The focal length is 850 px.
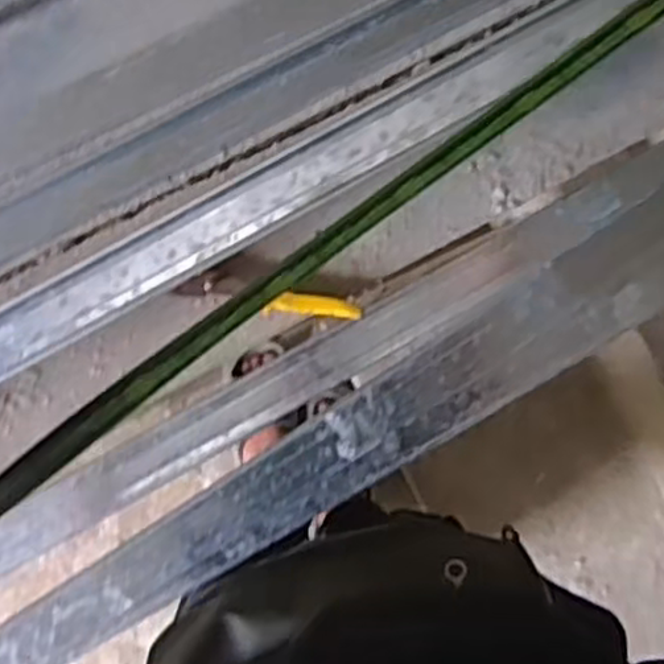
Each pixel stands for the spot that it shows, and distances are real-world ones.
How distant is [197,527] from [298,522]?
3.71 inches

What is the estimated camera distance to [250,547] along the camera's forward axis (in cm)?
82.7

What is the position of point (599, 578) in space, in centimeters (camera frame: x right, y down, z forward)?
(36.7, 32.4, 128.1)

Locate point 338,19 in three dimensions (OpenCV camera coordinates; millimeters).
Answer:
(6, -284, 732)

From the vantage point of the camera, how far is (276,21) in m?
0.731

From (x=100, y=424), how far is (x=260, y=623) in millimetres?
155

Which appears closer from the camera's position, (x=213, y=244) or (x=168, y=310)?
(x=213, y=244)

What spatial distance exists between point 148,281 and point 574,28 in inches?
14.35

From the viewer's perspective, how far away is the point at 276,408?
0.834 metres

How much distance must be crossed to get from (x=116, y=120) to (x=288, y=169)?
0.218 metres

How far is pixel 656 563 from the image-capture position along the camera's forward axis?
1.276 meters

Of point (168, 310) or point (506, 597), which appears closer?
point (506, 597)

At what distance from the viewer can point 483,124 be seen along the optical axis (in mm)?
536

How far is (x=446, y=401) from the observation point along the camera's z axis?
81.4cm

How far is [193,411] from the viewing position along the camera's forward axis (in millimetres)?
822

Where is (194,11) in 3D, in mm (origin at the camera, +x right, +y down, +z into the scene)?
(-123, -287, 718)

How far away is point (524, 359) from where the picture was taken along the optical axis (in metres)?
0.823

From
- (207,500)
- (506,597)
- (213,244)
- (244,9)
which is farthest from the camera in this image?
(207,500)

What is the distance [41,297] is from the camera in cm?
62.3

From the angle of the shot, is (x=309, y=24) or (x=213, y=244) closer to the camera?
(x=213, y=244)

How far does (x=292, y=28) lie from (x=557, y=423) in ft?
2.437

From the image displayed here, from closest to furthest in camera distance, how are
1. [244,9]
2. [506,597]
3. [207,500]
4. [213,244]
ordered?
[506,597] → [213,244] → [244,9] → [207,500]

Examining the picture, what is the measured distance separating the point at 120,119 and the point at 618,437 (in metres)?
0.823
